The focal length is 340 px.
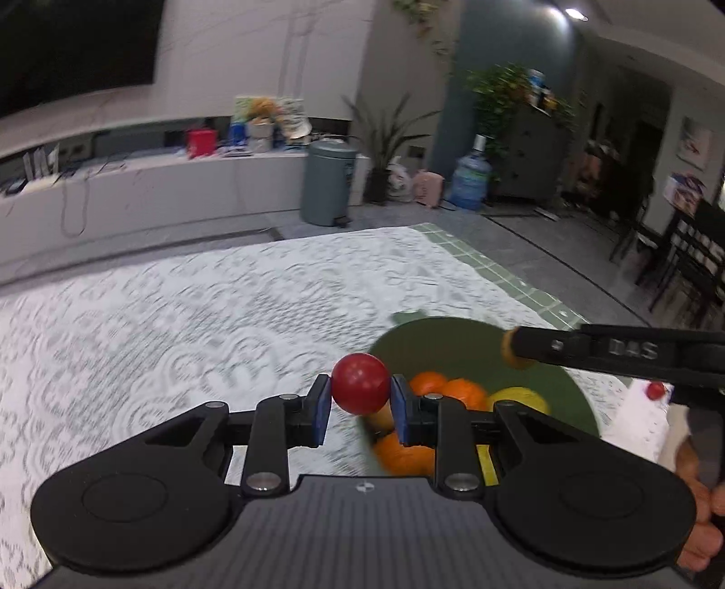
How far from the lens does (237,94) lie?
1.454 m

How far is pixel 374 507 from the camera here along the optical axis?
0.054m

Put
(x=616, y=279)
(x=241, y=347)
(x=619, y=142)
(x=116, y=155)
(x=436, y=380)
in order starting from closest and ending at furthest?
(x=436, y=380) → (x=241, y=347) → (x=116, y=155) → (x=616, y=279) → (x=619, y=142)

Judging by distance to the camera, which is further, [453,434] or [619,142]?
[619,142]

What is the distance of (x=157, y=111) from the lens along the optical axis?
1260 mm

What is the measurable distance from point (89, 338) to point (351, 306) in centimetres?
32.7

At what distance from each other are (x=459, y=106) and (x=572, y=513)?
2784 mm

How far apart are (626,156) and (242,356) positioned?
5.763m

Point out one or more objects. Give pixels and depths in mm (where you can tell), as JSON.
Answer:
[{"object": "small red round fruit", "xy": [361, 382], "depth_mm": 135}, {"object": "yellow fruit", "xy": [521, 399]}, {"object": "dark green bowl", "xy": [453, 338], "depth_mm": 302}]

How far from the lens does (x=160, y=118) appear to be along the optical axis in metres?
1.291

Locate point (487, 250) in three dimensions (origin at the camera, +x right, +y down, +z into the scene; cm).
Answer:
(70.2, -29.8, 182.0)

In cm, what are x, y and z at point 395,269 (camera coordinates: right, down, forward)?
(5.0, -5.2, 53.1)

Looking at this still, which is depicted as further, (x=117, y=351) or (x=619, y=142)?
(x=619, y=142)

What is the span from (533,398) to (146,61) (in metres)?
1.823

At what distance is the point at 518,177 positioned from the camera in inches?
105.10

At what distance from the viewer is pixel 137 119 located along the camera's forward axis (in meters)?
1.222

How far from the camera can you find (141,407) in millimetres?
243

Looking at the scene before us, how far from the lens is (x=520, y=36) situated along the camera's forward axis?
81.75 inches
